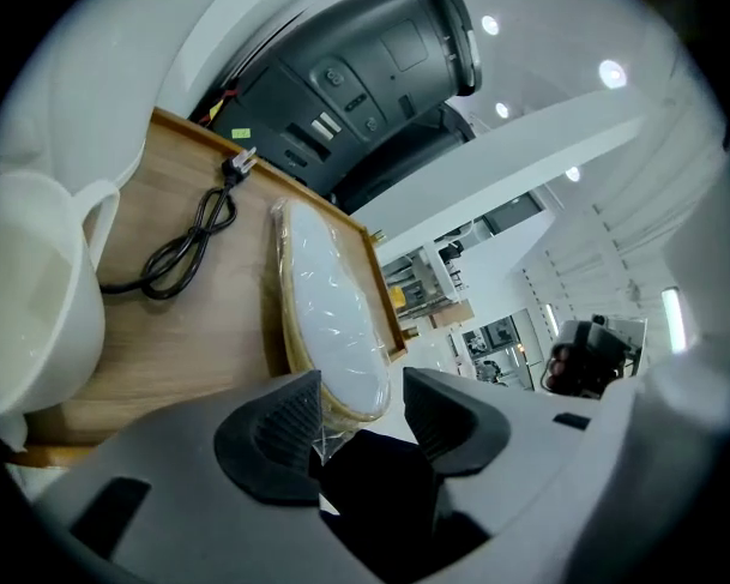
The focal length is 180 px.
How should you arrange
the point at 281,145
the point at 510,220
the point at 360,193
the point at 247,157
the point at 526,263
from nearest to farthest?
the point at 247,157
the point at 281,145
the point at 360,193
the point at 526,263
the point at 510,220

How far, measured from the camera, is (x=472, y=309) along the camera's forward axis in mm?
3965

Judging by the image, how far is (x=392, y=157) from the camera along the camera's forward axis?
0.86 metres

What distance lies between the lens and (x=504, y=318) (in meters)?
3.83

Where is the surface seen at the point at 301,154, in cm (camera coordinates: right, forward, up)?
(-24.8, 57.7, 53.6)

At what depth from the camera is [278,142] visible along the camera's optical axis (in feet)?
1.61

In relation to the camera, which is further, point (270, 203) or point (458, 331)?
point (458, 331)

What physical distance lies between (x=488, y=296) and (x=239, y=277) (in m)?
4.76

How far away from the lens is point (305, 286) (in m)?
0.17

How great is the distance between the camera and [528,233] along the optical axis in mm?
3164

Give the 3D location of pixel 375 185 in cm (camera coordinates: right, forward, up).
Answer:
(6.3, 94.9, 61.6)

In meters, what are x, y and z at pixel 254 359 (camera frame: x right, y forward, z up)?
(-0.092, 0.134, -0.057)

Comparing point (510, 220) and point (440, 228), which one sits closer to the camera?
point (440, 228)

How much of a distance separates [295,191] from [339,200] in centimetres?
88.2

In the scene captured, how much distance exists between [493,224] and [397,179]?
4626 mm

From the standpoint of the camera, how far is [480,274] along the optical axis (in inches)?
148.70

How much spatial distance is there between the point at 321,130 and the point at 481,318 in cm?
471.2

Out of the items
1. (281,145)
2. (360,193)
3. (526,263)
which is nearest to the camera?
(281,145)

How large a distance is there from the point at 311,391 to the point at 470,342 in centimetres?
509.9

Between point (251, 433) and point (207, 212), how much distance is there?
0.609 ft

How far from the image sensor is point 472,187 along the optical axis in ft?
1.88

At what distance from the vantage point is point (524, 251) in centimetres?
325.3

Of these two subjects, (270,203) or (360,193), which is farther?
(360,193)
